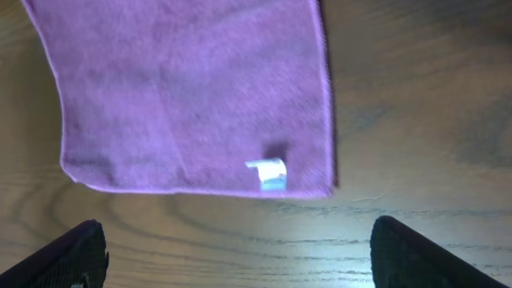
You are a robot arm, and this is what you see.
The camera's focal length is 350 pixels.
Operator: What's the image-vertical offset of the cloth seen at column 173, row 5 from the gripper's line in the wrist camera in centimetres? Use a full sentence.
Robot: In end-effector coordinates, the vertical delta from the gripper's pointing axis to the cloth is 3.2 cm up.
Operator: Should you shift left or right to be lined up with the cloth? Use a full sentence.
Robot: The side of the gripper that the cloth is on is the left.
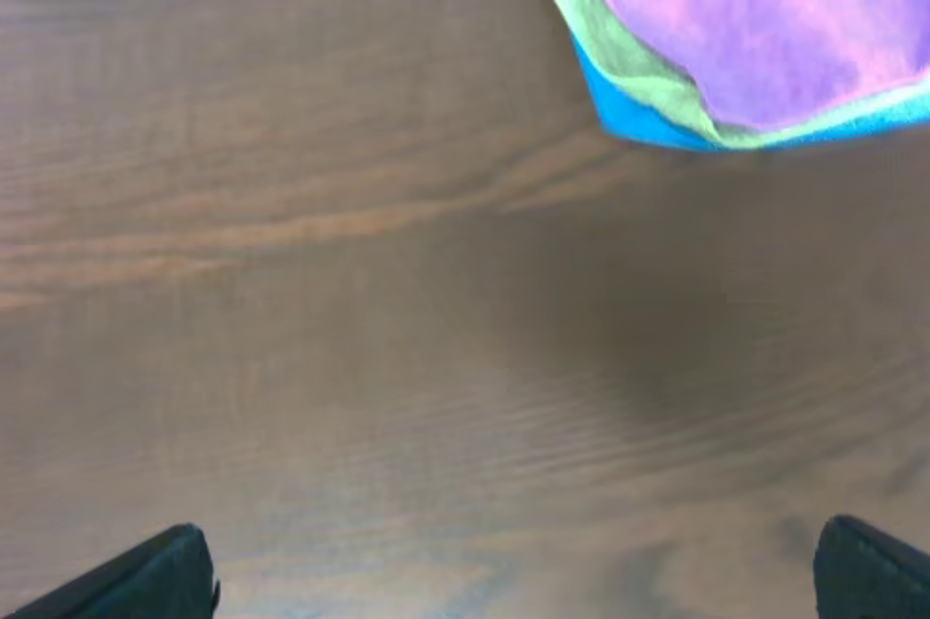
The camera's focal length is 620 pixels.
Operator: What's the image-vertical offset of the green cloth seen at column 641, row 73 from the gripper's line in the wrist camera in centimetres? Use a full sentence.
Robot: In end-effector coordinates, the vertical delta from the gripper's pointing axis to the green cloth is 6.5 cm up.
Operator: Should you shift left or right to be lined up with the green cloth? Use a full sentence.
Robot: The side of the gripper that the green cloth is on is the right.
